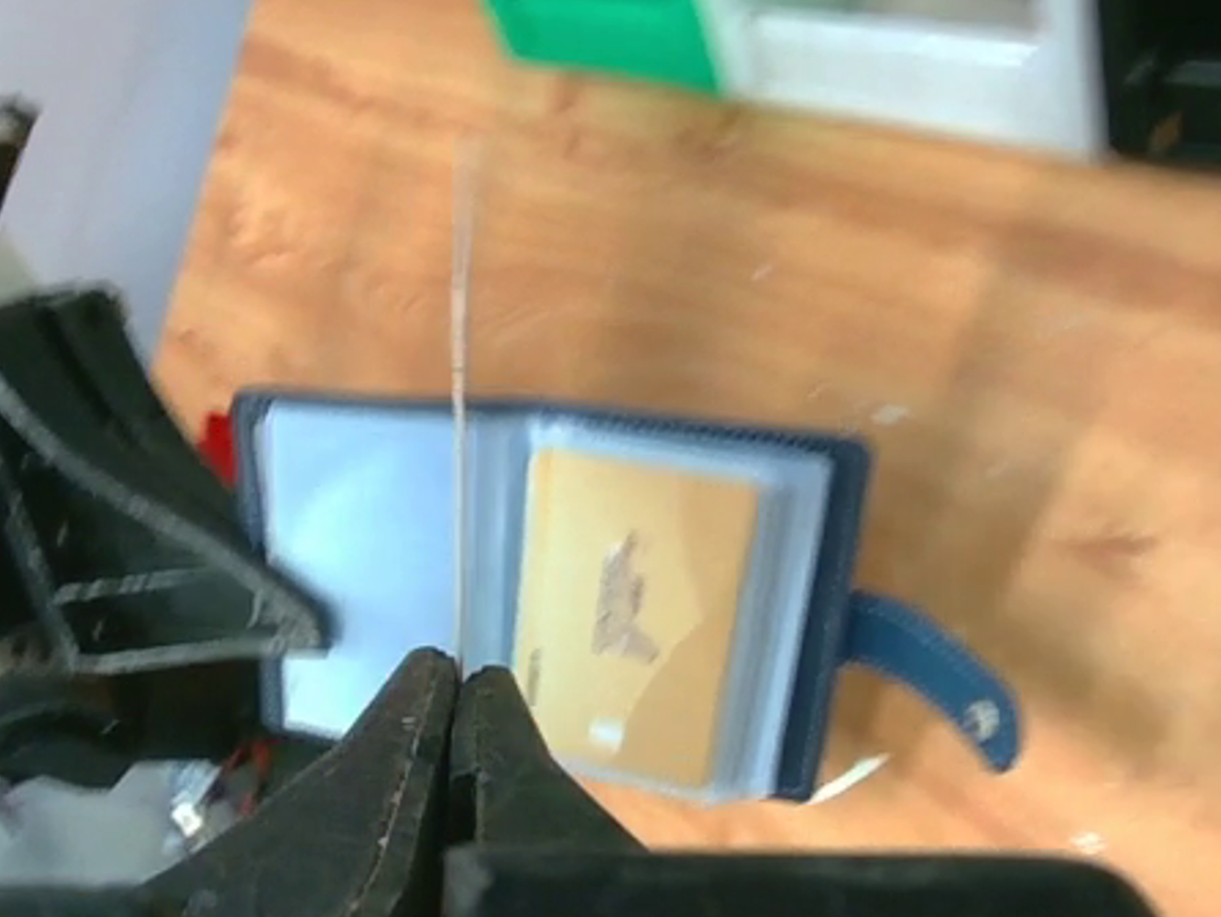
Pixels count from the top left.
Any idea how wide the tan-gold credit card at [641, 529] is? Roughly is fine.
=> Approximately 55 mm.
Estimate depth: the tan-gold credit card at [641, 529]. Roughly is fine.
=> Estimated at 285 mm.
